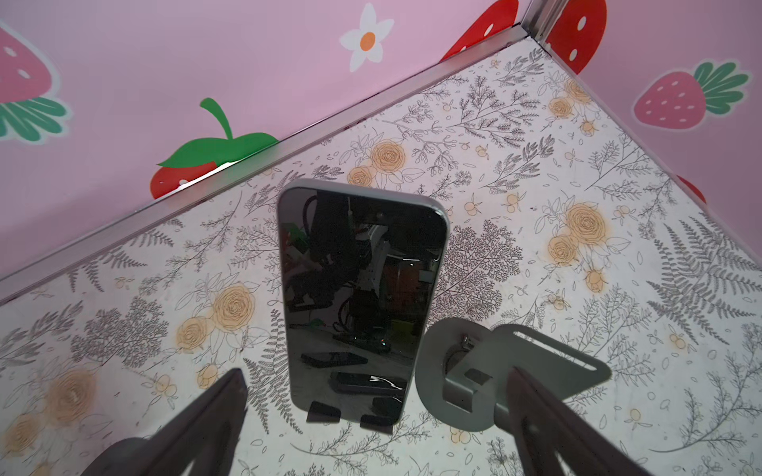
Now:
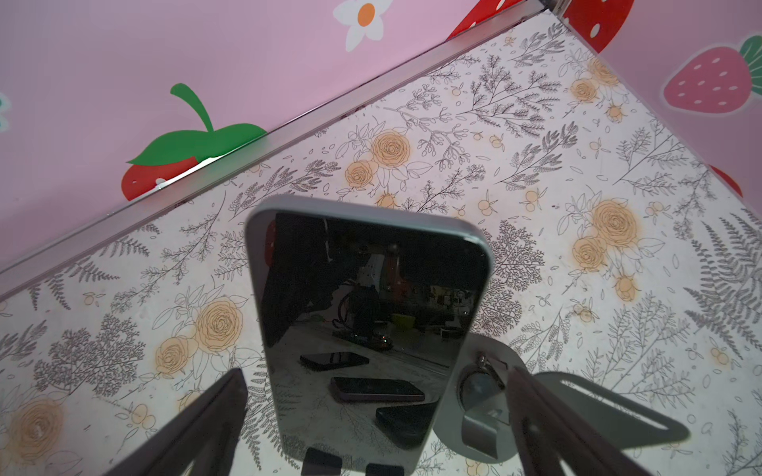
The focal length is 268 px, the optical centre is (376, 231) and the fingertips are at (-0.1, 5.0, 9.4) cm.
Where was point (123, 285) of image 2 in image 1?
[150, 272]
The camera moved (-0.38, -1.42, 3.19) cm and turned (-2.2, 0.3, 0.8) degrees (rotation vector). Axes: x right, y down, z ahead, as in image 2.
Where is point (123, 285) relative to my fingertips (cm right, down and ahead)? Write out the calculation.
Same point in image 1: (150, 272)
Lens distortion: small
Corrected for the turn = (150, 272) rotated by (2.2, -0.3, -0.8) degrees = (149, 265)
Disparity in x = 149 - 123 = 26 px
Pixels from centre = 149 - 376 = -227 px
Depth = (focal length * move right - pixels from centre * move ahead) / disparity = (268 * (-0.38) - (-227) * 3.19) / 26 = (-101.84 - (-724.13)) / 26 = 622.29 / 26 = 23.9 cm
Right of the camera ~ -22.6 cm
Down from the camera ~ 4.6 cm
From the fingertips = (right, down, depth) - fingertips = (-22.6, 4.6, 23.9) - (-0.1, 5.0, 9.4) = (-22.5, -0.4, 14.5) cm
Between the fingers? no
